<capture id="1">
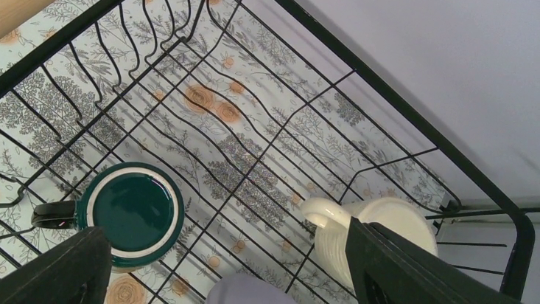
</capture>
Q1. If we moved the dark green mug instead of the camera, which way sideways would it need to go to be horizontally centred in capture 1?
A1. Right

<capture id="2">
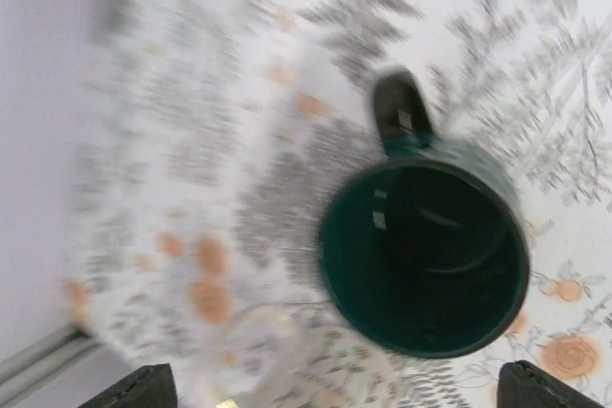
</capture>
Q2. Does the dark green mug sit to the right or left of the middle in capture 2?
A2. Right

